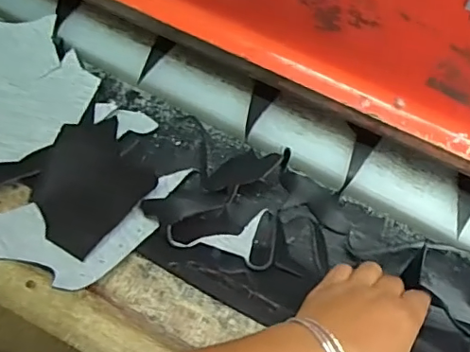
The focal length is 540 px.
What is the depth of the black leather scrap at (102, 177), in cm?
48.2
